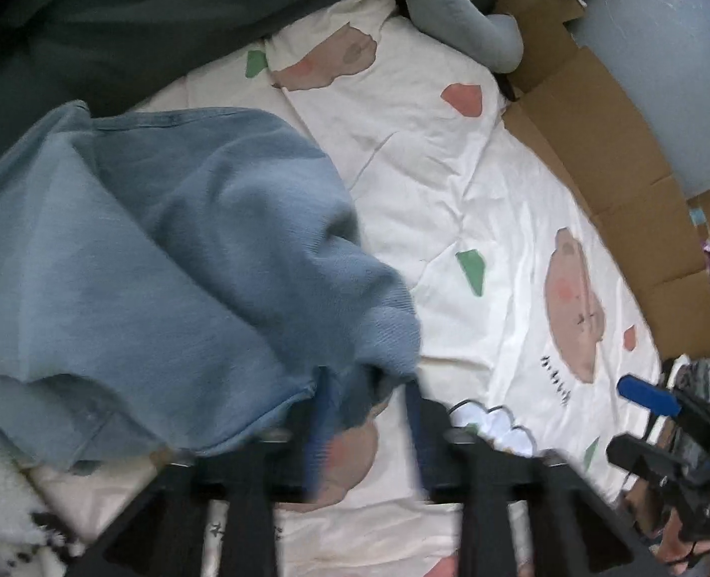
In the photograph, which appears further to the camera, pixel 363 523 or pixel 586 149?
pixel 586 149

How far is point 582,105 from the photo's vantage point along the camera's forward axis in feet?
1.264

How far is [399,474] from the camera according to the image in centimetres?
26.4

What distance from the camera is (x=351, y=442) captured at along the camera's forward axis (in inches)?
10.24

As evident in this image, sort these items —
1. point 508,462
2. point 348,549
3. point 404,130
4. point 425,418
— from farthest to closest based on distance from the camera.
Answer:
1. point 404,130
2. point 348,549
3. point 425,418
4. point 508,462

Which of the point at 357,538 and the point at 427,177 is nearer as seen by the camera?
the point at 357,538

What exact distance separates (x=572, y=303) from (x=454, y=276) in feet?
0.776

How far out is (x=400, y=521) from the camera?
0.833 feet

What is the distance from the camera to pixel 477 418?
0.302 m

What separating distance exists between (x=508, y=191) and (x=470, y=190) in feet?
0.254

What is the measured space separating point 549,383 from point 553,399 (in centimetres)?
2.7

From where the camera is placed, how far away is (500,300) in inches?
13.55

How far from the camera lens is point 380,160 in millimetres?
323

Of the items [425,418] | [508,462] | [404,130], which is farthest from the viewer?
[404,130]

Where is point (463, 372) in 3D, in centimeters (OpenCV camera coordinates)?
(11.7, 9.0, 31.0)

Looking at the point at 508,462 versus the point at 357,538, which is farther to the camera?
the point at 357,538

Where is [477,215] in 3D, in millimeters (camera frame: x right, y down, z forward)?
(153, -92, 357)

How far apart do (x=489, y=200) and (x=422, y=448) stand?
370 mm

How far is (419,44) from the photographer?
0.319m

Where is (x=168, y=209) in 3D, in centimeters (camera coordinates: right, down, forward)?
(-14.2, -6.1, 19.8)

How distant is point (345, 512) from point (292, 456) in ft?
0.799

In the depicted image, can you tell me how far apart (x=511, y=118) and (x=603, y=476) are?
70.9cm

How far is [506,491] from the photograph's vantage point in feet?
0.176
